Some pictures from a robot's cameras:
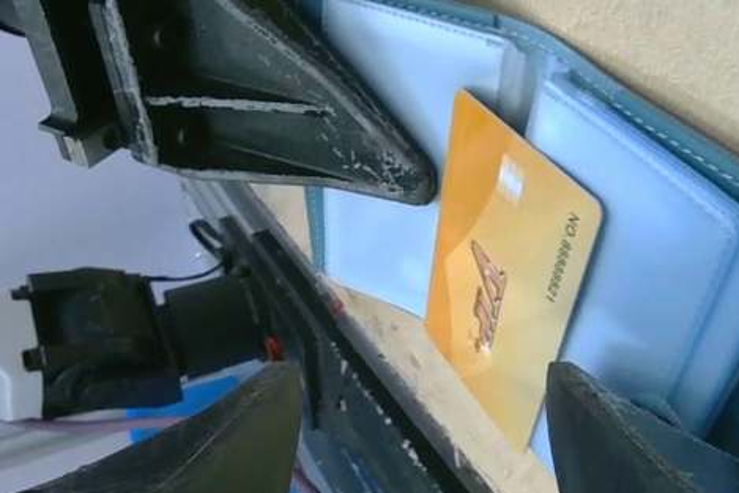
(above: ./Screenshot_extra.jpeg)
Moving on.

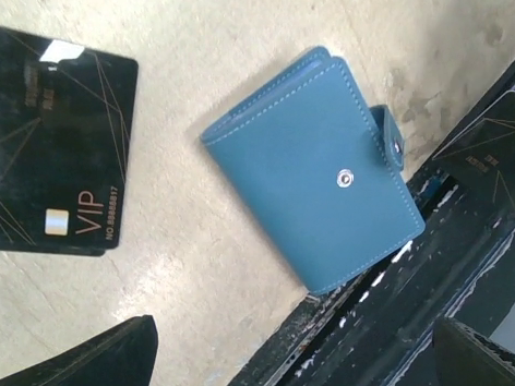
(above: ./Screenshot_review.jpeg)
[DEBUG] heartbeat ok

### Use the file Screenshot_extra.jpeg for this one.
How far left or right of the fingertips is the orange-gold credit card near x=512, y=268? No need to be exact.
Approximately 2 cm right.

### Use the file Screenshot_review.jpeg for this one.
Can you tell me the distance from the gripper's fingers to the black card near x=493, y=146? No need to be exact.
Around 15 cm, I'd say.

